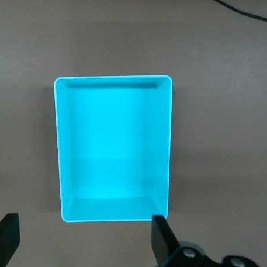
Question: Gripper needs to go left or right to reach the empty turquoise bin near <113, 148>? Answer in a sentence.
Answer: With the gripper as reference, the empty turquoise bin near <113, 148> sits to the right.

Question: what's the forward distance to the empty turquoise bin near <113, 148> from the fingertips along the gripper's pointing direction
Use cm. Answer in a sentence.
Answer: The gripper's remaining advance to be level with the empty turquoise bin near <113, 148> is 41.2 cm.

